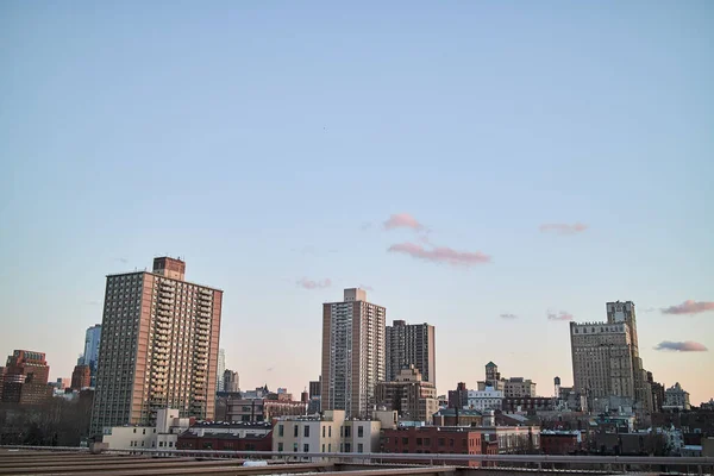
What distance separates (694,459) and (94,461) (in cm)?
2781

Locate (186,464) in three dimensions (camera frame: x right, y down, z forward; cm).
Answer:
(-766, 1017, 3028)

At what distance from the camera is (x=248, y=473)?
2725 cm

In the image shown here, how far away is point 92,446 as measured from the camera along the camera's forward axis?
4356cm

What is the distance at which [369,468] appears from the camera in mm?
31500

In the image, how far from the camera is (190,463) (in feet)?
101

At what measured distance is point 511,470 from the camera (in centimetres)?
2814

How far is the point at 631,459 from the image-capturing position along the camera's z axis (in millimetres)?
29578

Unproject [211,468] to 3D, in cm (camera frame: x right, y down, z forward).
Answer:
(-577, 911, 2670)

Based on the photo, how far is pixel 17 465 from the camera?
28062 millimetres

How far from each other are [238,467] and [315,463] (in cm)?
546

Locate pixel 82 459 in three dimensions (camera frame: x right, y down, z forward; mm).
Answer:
(-14001, 11328, 34438)

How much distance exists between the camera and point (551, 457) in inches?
1191

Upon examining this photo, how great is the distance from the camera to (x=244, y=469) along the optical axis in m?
27.5
